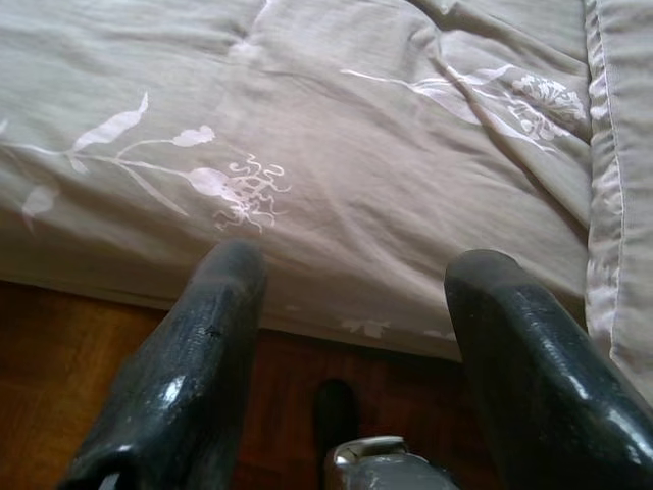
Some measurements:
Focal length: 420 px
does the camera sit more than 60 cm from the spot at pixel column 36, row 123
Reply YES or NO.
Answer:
NO.
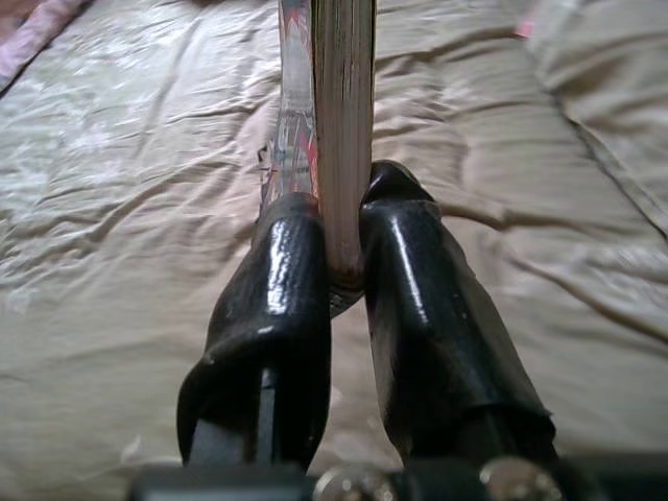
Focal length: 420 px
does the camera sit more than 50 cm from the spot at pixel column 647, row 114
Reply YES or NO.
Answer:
NO.
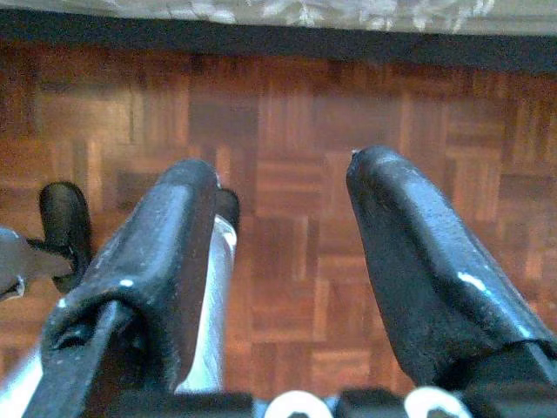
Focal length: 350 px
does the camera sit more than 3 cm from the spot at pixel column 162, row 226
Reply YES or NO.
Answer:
YES.
